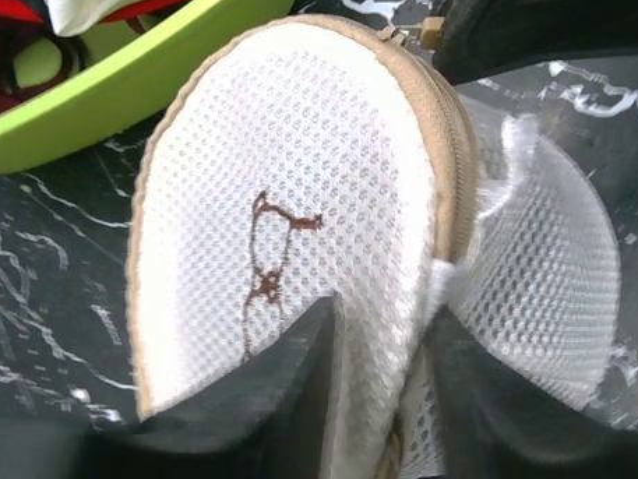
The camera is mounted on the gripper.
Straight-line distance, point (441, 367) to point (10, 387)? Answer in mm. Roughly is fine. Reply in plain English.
Looks like 322 millimeters.
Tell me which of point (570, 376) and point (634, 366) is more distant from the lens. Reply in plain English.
The more distant is point (634, 366).
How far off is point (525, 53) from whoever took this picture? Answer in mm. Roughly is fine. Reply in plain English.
Depth: 146 millimeters.
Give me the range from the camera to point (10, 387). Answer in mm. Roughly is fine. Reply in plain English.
It's 356 millimeters away.
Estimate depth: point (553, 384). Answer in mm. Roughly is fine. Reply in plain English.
Around 198 millimeters.
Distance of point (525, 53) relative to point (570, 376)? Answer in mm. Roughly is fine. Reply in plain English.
approx 115 millimeters
